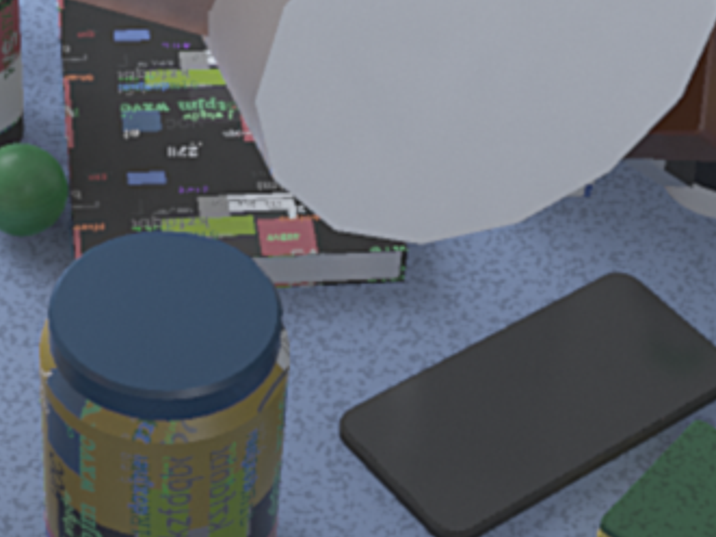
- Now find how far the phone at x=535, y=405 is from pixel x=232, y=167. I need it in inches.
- 6.9 inches
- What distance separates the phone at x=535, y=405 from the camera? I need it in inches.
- 35.3 inches
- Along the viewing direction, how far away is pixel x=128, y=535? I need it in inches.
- 30.2 inches
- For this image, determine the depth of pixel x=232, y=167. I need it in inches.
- 38.2 inches
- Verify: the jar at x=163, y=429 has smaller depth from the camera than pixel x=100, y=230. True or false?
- True
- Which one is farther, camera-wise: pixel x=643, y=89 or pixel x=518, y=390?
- Pixel x=518, y=390
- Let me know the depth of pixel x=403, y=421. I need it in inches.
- 34.9 inches
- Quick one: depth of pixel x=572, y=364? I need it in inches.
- 36.0 inches
